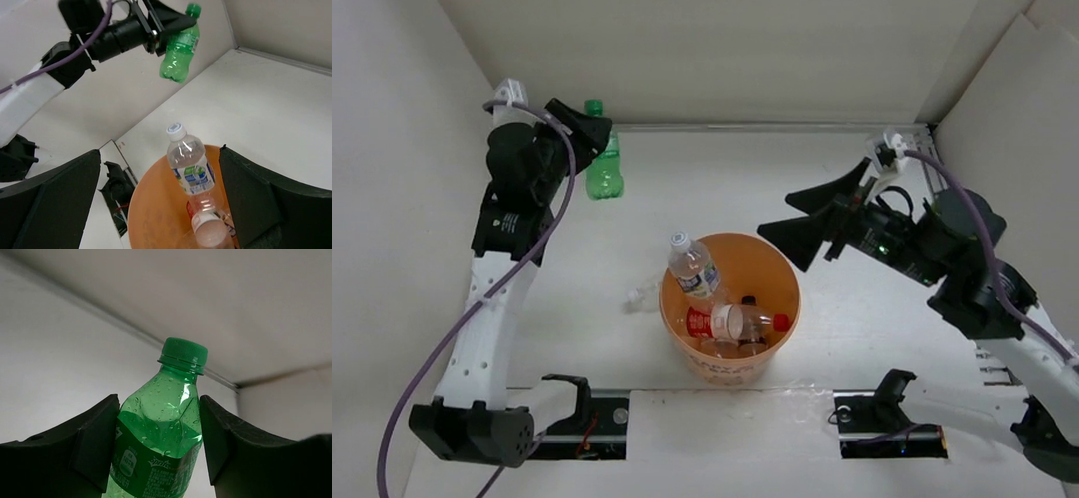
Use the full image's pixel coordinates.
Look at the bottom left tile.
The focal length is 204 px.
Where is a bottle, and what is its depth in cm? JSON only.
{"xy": [161, 425], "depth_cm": 11.7}
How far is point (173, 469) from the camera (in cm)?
11.2
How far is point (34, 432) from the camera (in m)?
0.396
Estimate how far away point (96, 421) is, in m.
0.099
